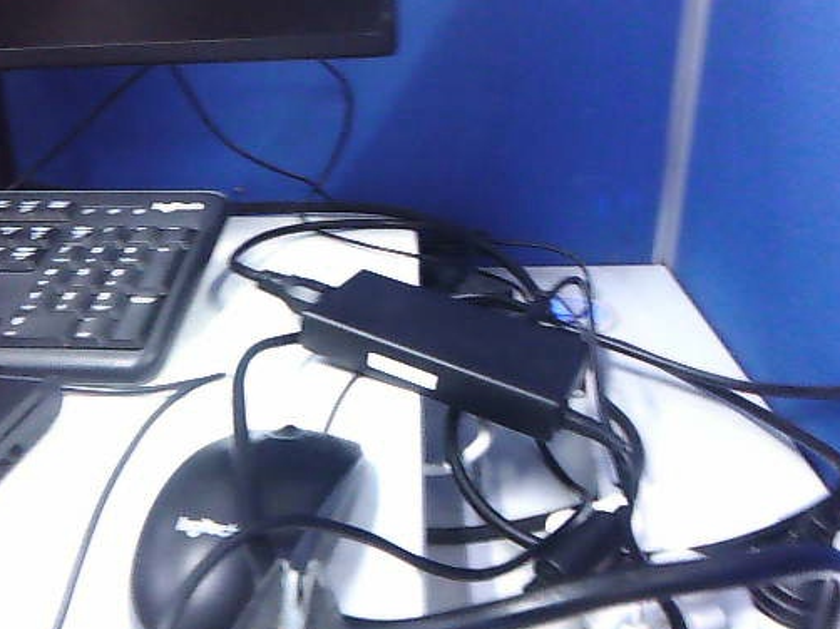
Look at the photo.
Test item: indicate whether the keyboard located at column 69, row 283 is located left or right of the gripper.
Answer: left
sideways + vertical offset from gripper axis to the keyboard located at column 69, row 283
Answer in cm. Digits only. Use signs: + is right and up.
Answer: -15.7, -13.5
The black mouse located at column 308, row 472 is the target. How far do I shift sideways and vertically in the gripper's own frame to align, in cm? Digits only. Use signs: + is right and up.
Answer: -1.3, -10.7
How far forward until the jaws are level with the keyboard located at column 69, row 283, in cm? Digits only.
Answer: 28.1
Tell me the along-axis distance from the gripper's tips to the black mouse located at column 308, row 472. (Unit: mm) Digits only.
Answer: 120
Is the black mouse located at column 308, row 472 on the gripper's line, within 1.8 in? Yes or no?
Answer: no
